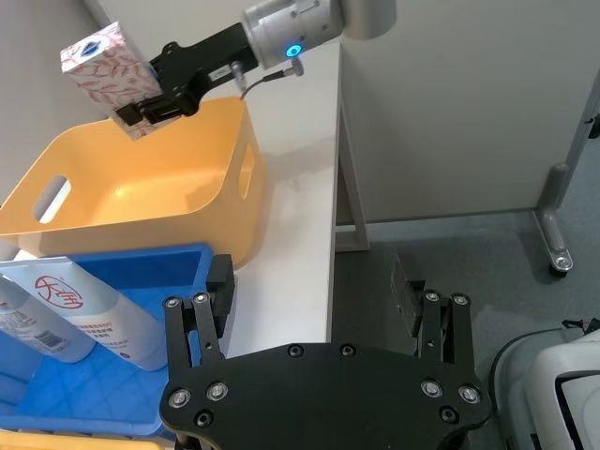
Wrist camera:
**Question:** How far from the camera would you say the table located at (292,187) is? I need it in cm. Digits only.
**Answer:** 52.5

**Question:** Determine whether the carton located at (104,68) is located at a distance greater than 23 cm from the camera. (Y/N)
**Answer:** Y

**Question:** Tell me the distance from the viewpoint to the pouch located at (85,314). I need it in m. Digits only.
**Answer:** 0.308

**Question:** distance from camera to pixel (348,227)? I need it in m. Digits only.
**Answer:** 1.279

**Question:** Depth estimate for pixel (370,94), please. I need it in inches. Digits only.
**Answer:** 34.5

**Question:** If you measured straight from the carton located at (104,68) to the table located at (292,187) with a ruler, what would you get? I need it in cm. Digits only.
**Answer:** 27.4

